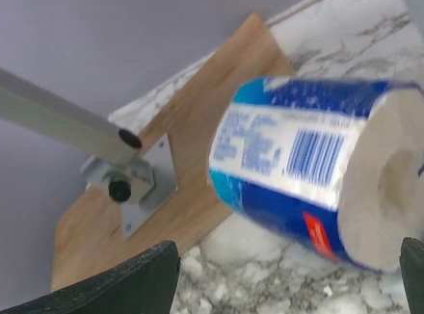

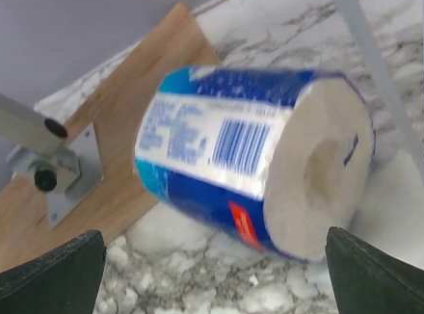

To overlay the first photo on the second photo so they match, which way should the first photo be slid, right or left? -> left
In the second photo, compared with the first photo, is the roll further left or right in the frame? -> left
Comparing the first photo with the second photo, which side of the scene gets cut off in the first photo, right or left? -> right
